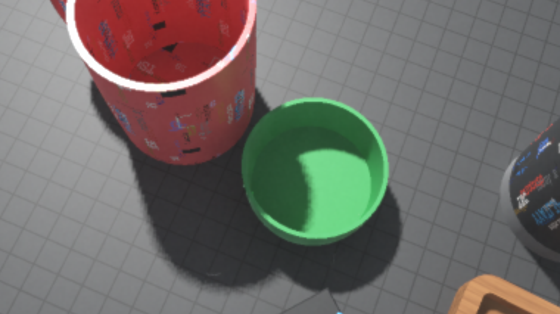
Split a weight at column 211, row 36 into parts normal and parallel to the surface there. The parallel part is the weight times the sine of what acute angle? 87 deg
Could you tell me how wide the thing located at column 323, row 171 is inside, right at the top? 6.5 cm
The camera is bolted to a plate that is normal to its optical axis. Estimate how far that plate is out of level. 18 deg
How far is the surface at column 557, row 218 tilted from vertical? 0 deg
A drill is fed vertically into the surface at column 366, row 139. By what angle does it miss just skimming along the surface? 4 deg
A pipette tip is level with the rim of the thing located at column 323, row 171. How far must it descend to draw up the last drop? 2.8 cm
